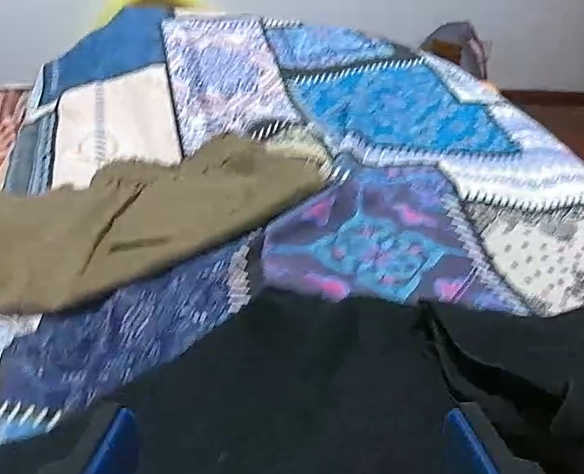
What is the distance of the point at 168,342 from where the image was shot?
0.302 metres

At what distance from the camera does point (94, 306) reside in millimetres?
374

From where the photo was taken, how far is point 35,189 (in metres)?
0.552

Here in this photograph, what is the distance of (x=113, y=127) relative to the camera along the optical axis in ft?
2.062

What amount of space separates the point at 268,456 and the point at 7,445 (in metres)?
0.157

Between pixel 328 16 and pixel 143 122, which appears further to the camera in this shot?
pixel 328 16

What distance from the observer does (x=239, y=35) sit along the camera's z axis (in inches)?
30.59

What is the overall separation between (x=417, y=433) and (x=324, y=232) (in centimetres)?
21.5

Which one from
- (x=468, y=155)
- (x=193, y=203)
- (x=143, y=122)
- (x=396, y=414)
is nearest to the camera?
(x=396, y=414)

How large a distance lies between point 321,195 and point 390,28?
1520 millimetres

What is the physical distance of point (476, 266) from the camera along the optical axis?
39.5 cm

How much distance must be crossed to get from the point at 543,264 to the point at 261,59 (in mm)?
519

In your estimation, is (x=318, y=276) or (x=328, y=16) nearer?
(x=318, y=276)

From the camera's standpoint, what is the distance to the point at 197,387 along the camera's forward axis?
0.237 metres

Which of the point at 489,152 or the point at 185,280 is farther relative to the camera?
the point at 489,152

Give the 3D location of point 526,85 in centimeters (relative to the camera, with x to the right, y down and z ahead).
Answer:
(105.3, -70.2, 204.9)

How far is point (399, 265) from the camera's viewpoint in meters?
0.380

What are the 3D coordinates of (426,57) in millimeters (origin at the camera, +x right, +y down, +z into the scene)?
(213, -290, 755)

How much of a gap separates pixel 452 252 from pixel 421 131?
0.780 feet

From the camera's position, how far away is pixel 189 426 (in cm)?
22.2

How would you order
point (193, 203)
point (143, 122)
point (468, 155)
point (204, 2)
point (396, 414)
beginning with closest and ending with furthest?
1. point (396, 414)
2. point (193, 203)
3. point (468, 155)
4. point (143, 122)
5. point (204, 2)

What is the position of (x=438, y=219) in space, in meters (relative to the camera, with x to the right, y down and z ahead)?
(0.127, -0.016, 0.430)

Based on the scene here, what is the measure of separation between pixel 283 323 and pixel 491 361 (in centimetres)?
10.8
